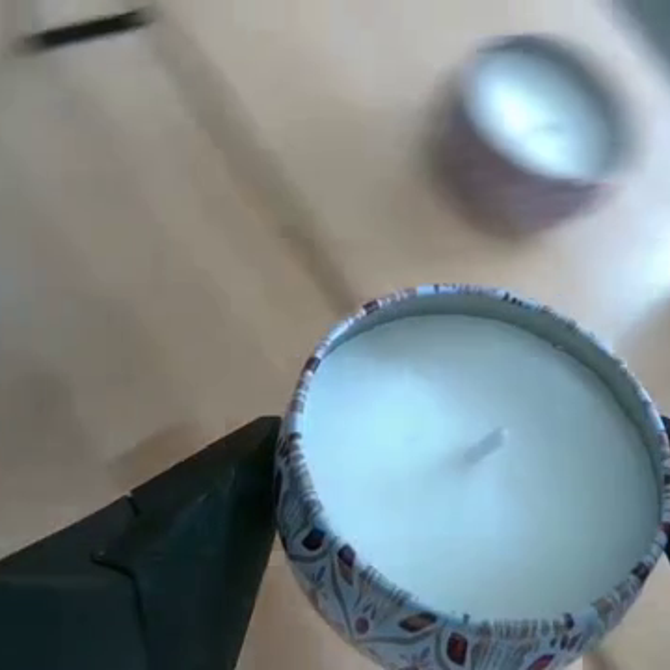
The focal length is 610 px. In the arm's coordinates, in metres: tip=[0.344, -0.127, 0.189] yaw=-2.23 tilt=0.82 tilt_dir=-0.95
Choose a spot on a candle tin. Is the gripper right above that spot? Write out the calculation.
Candle tin: pixel (477, 468)
Where the gripper would land: (474, 439)
Error right in the image ≈ -0.005 m
Error up in the image ≈ -0.009 m
Image right, in the arm's axes = (cos(yaw), sin(yaw)) = (cos(-2.23), sin(-2.23)) = (-0.612, -0.790)
Image up, in the arm's axes = (-sin(yaw), cos(yaw)) = (0.790, -0.612)
Move = error right × image right + error up × image up = -0.005 × (-0.612, -0.790) + (-0.009) × (0.790, -0.612) = (-0.004, 0.009) m
Goal = tip + move = (0.344, -0.127) + (-0.004, 0.009) = (0.340, -0.118) m
Distance to move = √((-0.004)² + 0.009²) = 0.010 m
Lined up (within 0.02 m)? 0.010 < 0.02, so yes
